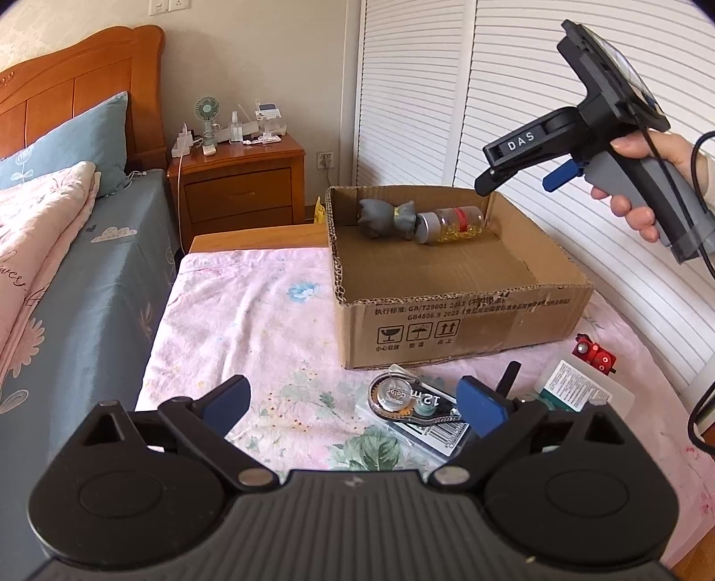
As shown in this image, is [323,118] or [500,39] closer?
[500,39]

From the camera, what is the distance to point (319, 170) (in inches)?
59.86

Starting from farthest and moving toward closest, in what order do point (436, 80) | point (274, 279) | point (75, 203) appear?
point (436, 80), point (75, 203), point (274, 279)

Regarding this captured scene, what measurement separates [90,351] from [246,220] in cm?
83.4

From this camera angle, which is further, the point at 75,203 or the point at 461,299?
the point at 75,203

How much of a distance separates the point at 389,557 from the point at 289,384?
0.242 meters

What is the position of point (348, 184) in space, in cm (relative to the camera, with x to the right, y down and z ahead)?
(-2.3, -58.0, 159.7)

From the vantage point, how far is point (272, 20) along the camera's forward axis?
97.7cm

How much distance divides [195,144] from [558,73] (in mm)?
1241

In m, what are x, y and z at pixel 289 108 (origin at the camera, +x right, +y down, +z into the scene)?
(-0.280, -0.842, 1.273)

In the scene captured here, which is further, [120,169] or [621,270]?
[120,169]

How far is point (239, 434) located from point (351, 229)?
1.010 ft

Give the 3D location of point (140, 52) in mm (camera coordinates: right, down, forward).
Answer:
(-780, -910, 770)

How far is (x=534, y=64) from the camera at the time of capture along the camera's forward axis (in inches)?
18.19

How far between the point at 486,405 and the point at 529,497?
0.063 meters

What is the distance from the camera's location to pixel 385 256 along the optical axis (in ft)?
1.313

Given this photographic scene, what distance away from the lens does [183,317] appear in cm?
32.5

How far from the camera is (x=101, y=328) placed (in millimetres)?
423

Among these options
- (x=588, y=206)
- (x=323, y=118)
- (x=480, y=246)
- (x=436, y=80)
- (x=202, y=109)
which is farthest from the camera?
(x=323, y=118)

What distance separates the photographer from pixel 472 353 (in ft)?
0.958

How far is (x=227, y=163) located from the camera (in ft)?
3.171

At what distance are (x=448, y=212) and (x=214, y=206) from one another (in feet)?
2.959

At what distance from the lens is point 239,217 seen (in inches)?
43.88
